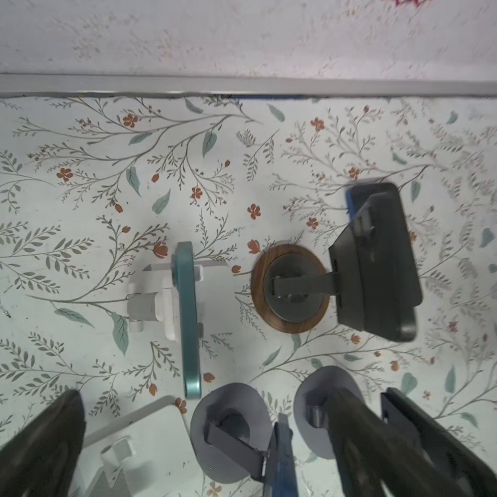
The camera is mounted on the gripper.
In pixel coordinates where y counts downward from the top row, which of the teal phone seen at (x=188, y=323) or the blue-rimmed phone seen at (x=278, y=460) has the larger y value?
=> the blue-rimmed phone
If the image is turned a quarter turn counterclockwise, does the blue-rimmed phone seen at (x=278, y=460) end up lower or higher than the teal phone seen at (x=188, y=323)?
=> higher
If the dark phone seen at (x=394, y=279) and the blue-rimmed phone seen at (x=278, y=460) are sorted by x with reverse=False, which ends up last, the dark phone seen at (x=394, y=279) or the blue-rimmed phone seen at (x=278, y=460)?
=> the dark phone
